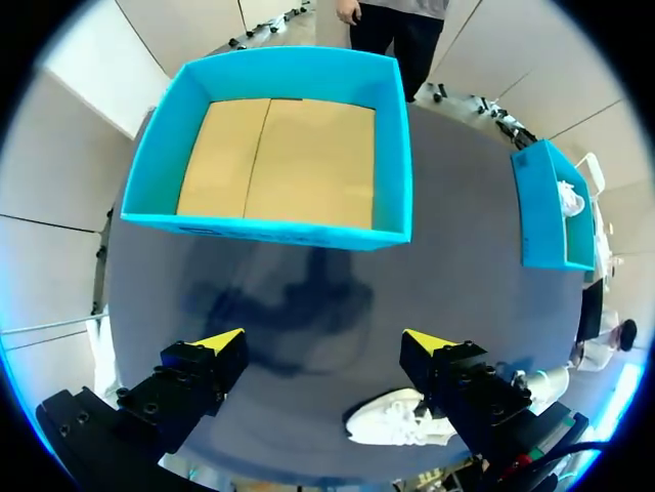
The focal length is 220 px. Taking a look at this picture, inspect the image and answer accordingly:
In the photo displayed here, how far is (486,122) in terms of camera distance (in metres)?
1.248

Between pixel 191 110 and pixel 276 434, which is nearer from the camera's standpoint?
pixel 191 110

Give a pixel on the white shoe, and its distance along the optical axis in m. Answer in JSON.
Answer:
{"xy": [398, 420], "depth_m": 0.272}

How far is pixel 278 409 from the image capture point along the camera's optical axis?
0.326 meters

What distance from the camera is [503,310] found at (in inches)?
14.25

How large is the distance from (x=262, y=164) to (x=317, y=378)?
1.270ft

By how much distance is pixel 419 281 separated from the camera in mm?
352

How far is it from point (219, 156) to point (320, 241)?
261mm

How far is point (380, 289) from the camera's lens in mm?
348

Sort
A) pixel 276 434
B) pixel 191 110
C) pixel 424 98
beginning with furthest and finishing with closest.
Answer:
pixel 424 98, pixel 276 434, pixel 191 110

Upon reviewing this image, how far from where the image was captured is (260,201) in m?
0.342

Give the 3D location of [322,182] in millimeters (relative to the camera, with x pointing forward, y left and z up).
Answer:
(349, 5, 113)

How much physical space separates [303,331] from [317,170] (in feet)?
0.884

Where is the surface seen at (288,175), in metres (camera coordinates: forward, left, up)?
(0.347, 0.064, 0.127)

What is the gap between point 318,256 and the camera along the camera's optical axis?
13.57 inches

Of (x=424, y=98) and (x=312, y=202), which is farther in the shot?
(x=424, y=98)

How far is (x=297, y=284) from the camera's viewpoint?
34.1cm

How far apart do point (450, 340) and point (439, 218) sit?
24.0cm
